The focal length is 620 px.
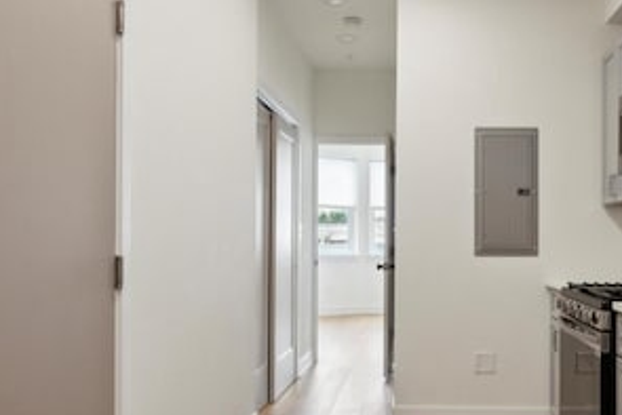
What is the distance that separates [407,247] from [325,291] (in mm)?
6448

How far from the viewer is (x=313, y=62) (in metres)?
5.90

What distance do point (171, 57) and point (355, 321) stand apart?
24.2 ft

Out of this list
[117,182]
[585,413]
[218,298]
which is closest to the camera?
[117,182]

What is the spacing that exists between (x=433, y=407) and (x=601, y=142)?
2.00 meters

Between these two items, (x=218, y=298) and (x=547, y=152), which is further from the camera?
(x=547, y=152)

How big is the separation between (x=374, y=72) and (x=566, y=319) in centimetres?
357

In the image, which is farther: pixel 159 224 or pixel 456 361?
pixel 456 361

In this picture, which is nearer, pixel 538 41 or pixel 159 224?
pixel 159 224

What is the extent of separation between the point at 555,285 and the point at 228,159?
6.71ft

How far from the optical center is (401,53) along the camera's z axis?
3.95 meters

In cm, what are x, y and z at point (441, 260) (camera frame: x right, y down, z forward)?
(84, 34, 387)

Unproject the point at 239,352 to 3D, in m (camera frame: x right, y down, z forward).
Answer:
(-0.36, 0.80, 3.45)

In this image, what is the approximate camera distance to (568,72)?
3797mm

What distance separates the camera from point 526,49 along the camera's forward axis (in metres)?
3.84

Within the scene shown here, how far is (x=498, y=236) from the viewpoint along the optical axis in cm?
380

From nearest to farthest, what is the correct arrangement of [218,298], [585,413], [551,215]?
[585,413]
[218,298]
[551,215]

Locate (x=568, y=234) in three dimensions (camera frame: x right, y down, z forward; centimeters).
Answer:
(163, 17, 373)

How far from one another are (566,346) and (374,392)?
2.12 metres

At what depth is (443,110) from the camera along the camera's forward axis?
154 inches

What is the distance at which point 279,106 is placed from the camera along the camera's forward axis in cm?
475

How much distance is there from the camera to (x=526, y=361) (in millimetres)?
3714

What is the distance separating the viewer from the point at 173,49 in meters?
2.62
